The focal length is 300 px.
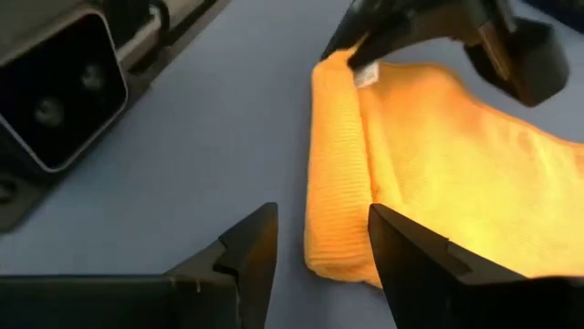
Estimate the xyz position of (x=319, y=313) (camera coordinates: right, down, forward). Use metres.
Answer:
(0.011, 0.060, 0.119)

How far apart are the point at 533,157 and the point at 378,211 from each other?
0.187 meters

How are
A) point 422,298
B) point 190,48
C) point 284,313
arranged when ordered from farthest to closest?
point 190,48 > point 284,313 > point 422,298

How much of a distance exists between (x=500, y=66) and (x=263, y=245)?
0.629ft

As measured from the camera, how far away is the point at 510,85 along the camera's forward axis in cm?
18.9

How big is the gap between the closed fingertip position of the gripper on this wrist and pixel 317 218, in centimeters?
2.2

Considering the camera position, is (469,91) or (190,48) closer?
(190,48)

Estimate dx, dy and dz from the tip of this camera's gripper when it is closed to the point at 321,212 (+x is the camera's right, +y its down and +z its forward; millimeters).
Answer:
(3, 2, 23)

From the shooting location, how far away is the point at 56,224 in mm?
98

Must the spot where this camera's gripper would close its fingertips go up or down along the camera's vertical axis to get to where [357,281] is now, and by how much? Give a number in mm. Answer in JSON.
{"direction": "down", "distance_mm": 32}

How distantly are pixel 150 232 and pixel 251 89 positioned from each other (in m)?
0.094

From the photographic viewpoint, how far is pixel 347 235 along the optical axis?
125 millimetres

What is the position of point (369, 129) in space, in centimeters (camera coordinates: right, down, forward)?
(4.6, -2.2, 17.6)

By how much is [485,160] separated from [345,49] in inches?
4.82

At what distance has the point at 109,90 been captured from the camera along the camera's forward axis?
111 mm

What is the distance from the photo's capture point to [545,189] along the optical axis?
0.202 meters

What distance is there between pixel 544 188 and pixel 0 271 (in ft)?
0.937

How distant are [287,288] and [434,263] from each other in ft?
0.231

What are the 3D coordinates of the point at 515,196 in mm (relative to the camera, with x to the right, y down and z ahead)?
(147, 20, 193)

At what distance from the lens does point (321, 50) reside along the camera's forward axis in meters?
0.210

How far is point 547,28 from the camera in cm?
17.1

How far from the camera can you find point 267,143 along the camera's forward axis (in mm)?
151

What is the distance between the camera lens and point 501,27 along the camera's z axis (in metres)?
0.172

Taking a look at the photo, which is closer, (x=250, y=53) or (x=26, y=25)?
(x=26, y=25)

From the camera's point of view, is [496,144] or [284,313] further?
[496,144]

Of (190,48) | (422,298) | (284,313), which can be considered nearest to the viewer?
(422,298)

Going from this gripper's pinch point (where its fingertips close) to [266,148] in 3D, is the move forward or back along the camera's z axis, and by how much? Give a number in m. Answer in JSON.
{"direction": "forward", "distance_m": 0.040}
